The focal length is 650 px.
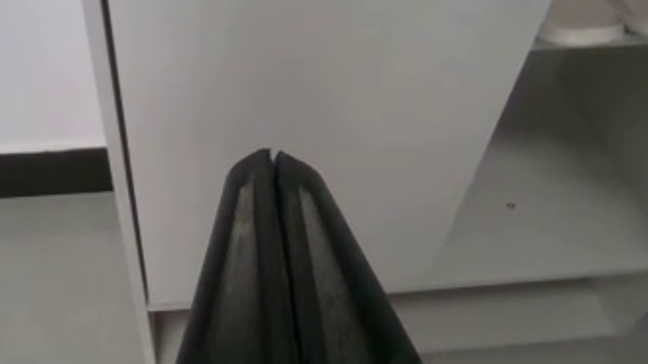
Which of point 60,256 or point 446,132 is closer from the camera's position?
point 446,132

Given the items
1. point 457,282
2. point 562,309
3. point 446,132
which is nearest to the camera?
point 446,132

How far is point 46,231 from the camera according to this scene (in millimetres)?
655

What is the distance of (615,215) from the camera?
1.981 ft

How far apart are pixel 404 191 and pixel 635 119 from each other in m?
0.295

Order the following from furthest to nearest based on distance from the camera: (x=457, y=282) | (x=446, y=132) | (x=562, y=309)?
(x=562, y=309) > (x=457, y=282) > (x=446, y=132)

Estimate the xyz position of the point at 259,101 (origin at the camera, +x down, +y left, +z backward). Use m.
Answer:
(-0.044, 0.037, -0.352)

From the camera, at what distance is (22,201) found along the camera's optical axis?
66.8 centimetres

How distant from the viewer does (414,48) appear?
0.353 metres

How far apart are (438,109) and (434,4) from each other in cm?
7.1

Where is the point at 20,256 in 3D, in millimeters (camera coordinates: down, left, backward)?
(79, 321, -631)

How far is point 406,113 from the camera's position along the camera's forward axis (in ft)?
1.264

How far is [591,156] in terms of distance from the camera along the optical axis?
644 mm

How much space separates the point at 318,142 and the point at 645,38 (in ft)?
0.761

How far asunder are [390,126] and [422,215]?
0.095 m

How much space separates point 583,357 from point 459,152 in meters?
0.362

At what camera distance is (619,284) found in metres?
0.681

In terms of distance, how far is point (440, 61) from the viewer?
1.193ft

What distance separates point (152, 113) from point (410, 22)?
0.143 metres

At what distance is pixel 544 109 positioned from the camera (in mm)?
674

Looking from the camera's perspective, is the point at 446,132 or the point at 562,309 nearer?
the point at 446,132

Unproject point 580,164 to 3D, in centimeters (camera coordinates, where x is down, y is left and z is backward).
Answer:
(-1.6, -23.2, -63.5)
